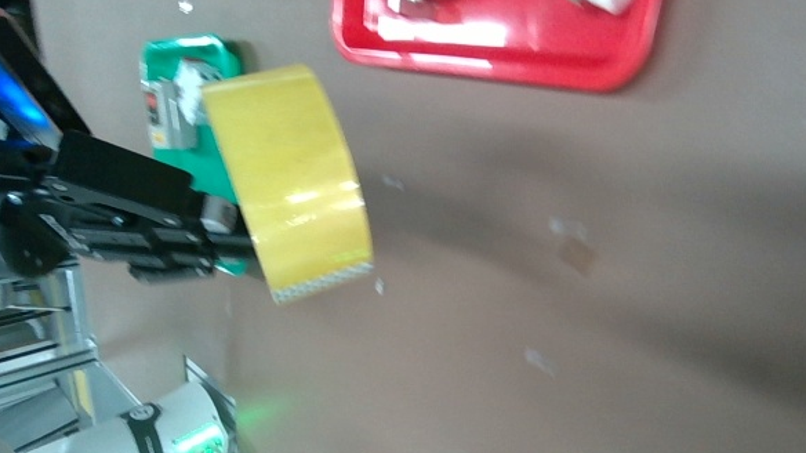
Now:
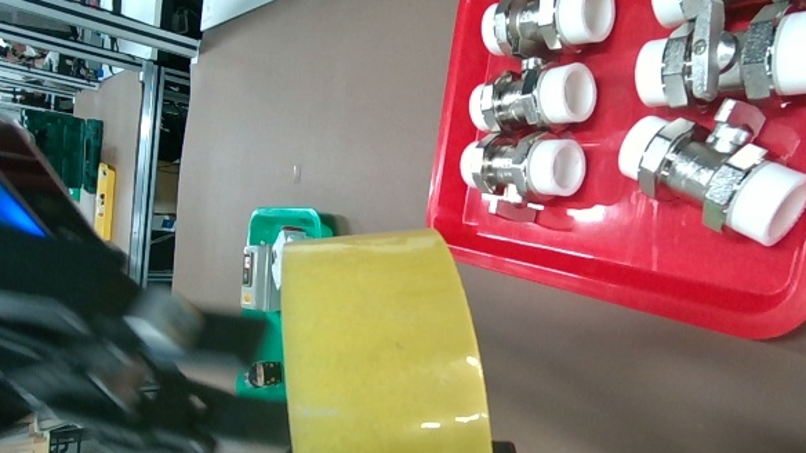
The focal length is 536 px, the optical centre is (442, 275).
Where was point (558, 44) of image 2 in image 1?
out of view
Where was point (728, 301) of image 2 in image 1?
[586, 65]
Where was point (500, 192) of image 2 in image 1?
out of view
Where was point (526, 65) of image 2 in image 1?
out of view
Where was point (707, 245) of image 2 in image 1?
[571, 21]
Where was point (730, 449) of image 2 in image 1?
[590, 183]
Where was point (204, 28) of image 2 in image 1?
out of view
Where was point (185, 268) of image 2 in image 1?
hidden
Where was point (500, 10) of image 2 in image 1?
out of view
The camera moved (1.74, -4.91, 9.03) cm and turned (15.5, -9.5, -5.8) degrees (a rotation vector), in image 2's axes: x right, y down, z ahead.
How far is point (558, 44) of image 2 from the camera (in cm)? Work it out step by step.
Same point in image 1: out of view, so can't triangulate
Depth by eye ≈ 39.6 cm
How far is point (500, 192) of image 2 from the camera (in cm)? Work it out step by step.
Same point in image 1: out of view, so can't triangulate
Depth by eye ≈ 43.6 cm
